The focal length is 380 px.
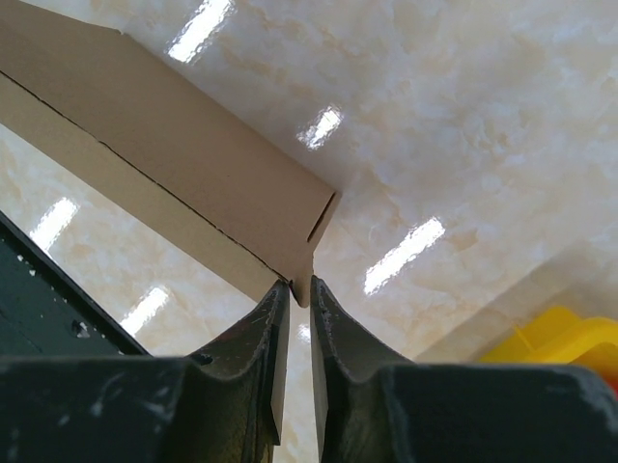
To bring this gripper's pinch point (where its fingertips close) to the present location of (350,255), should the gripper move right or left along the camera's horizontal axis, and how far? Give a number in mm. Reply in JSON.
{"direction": "right", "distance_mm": 36}

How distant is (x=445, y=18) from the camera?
245 mm

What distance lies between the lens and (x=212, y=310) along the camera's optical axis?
329mm

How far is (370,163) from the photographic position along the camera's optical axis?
27.7 centimetres

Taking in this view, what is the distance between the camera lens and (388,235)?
0.289 m

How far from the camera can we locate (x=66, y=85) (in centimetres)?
15.6

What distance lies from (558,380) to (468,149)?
25.9 cm

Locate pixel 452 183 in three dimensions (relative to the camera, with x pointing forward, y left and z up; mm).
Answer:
(272, -104, 37)

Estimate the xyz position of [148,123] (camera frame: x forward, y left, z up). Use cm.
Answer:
(17.1, 7.3, 5.0)

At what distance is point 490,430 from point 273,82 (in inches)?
10.83

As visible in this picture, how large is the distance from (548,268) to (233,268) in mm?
241

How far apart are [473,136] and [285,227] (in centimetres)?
17.0

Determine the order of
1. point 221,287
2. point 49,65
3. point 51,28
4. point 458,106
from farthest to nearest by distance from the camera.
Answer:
point 221,287
point 458,106
point 51,28
point 49,65

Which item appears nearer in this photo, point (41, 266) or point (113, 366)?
point (113, 366)

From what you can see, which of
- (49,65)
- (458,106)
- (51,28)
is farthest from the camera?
(458,106)

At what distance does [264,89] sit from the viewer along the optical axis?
27.4cm

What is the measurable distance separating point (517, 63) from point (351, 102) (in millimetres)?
110

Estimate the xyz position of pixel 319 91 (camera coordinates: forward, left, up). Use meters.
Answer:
(0.269, -0.007, 0.102)

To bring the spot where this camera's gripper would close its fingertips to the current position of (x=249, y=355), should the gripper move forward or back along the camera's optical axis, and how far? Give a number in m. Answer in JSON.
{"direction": "back", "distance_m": 0.073}

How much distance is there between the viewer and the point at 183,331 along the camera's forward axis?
34.0cm

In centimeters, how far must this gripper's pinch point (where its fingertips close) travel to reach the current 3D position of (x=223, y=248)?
3.5

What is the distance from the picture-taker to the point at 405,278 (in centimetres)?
29.6

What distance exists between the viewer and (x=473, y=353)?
30.4 centimetres

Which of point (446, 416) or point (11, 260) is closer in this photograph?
point (446, 416)

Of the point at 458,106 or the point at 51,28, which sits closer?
the point at 51,28

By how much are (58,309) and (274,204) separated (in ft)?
0.933

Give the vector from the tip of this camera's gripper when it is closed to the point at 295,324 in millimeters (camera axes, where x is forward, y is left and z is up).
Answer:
(172, 7, -56)
